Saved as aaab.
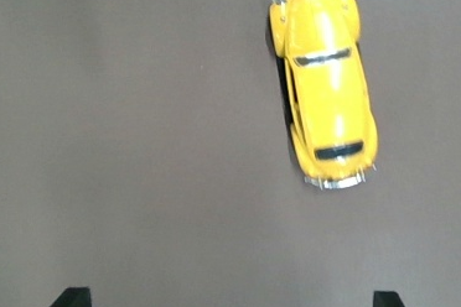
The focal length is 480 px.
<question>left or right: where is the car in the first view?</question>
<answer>Right.</answer>
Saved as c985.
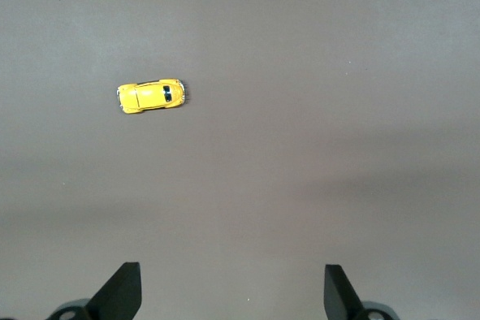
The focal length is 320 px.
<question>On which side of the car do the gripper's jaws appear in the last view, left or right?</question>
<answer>Right.</answer>
